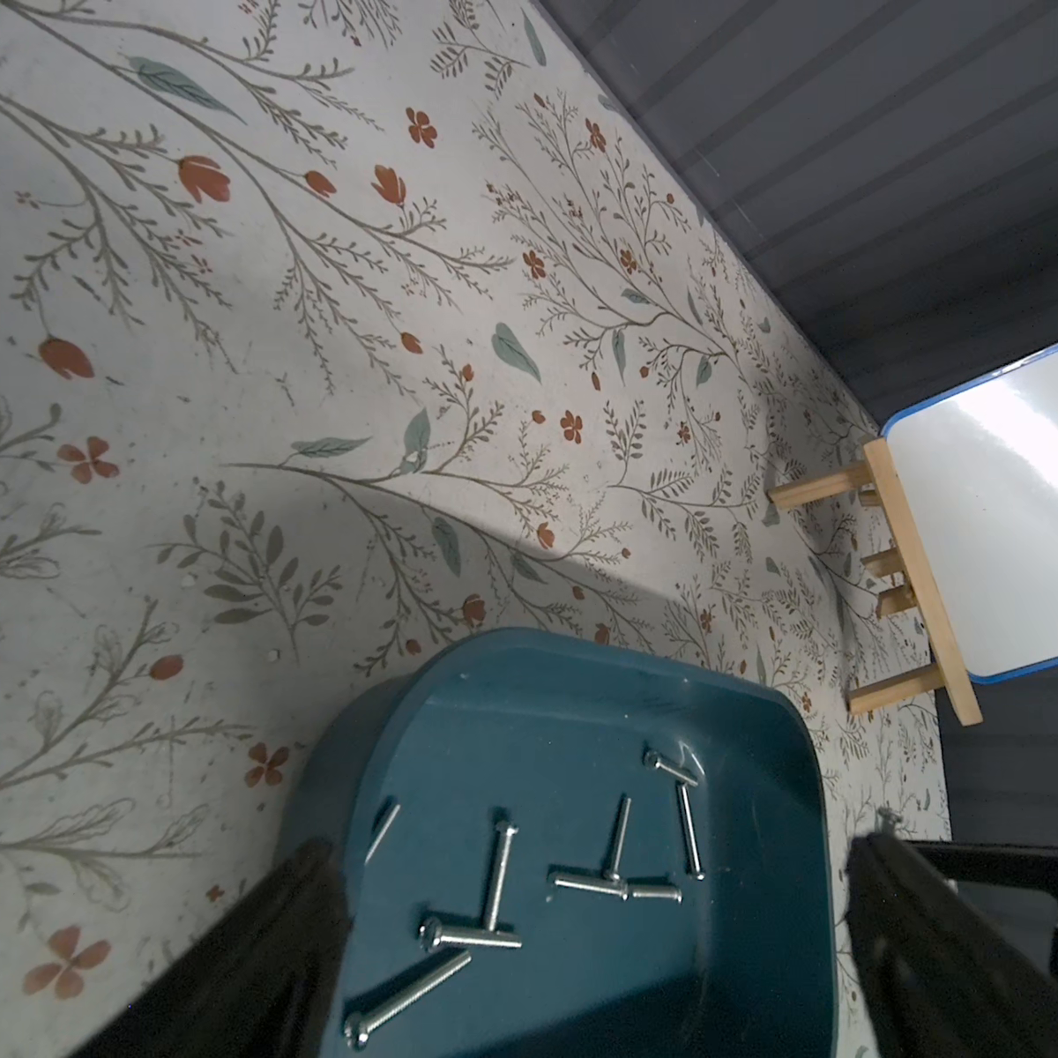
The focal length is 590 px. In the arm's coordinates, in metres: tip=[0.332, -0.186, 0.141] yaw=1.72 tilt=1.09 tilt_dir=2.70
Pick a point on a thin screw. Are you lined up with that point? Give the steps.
Thin screw: pixel (506, 828)
Going straight down, the gripper lands at: (290, 820)
Offset right in the picture ≈ 0.078 m
Offset up in the picture ≈ -0.007 m
Picture right, in the arm's axes = (cos(yaw), sin(yaw)) = (cos(1.72), sin(1.72)) = (-0.149, 0.989)
Picture up, in the arm's axes = (-sin(yaw), cos(yaw)) = (-0.989, -0.149)
Move = offset right × picture right + offset up × picture up = 0.078 × (-0.149, 0.989) + (-0.007) × (-0.989, -0.149) = (-0.005, 0.078) m
New position = tip + move = (0.332, -0.186) + (-0.005, 0.078) = (0.327, -0.108) m
Length of the move = √((-0.005)² + 0.078²) = 0.078 m
Lined up (within 0.02 m)? 0.078 ≥ 0.02, so no
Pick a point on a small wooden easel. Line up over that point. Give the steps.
Small wooden easel: pixel (905, 560)
Going straight down, the gripper lands at: (290, 820)
Offset right in the picture ≈ 0.359 m
Offset up in the picture ≈ 0.136 m
Picture right, in the arm's axes = (cos(yaw), sin(yaw)) = (cos(1.72), sin(1.72)) = (-0.149, 0.989)
Picture up, in the arm's axes = (-sin(yaw), cos(yaw)) = (-0.989, -0.149)
Move = offset right × picture right + offset up × picture up = 0.359 × (-0.149, 0.989) + 0.136 × (-0.989, -0.149) = (-0.188, 0.335) m
New position = tip + move = (0.332, -0.186) + (-0.188, 0.335) = (0.144, 0.149) m
Length of the move = √((-0.188)² + 0.335²) = 0.384 m
Already lined up (within 0.02 m)? 0.384 ≥ 0.02, so no
